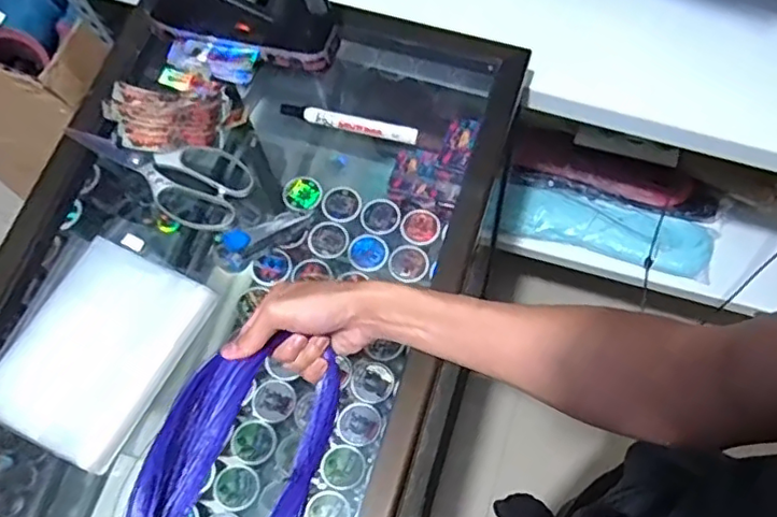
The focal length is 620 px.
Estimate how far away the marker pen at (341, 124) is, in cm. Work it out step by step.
Opposite edges: (280, 108), (418, 139)
Physical size across the view ~ 14.8 cm
Apparent size = sqrt((418 - 280)**2 + (139 - 108)**2) = 141 px
Depth = focal length * physical size / apparent size = 620 * 14.8 / 141 = 65.1 cm
